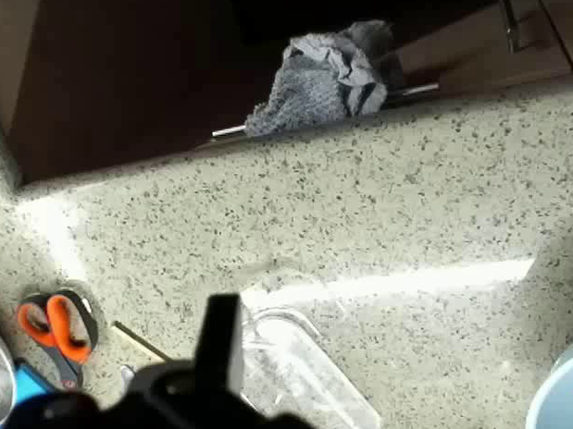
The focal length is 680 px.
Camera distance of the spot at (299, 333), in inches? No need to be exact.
23 in

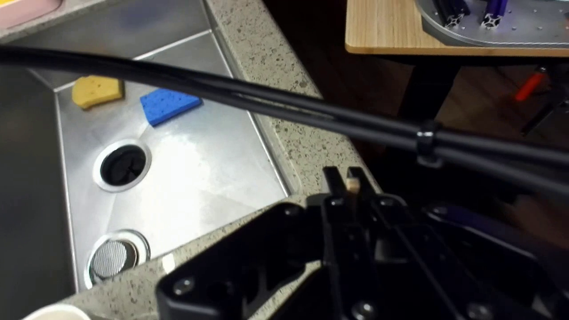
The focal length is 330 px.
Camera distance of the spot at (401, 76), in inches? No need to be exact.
59 in

